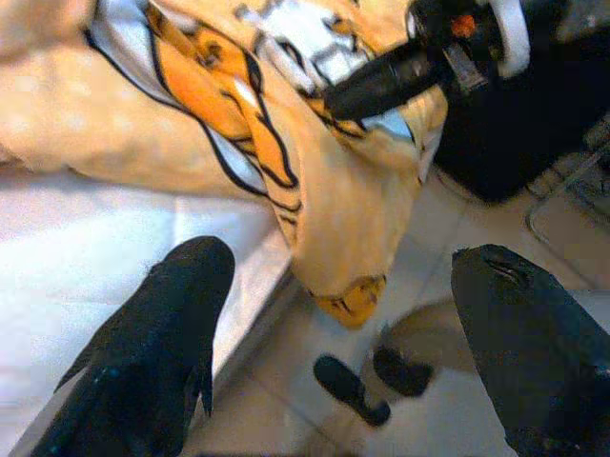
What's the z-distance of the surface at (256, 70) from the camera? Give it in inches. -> approximately 12.1 inches
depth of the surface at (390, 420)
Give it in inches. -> approximately 32.4 inches
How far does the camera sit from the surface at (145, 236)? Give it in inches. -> approximately 10.8 inches
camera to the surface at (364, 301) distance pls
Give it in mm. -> approximately 503 millimeters
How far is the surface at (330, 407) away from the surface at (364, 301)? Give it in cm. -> approximately 41.6 centimeters
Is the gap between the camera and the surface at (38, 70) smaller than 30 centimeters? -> yes
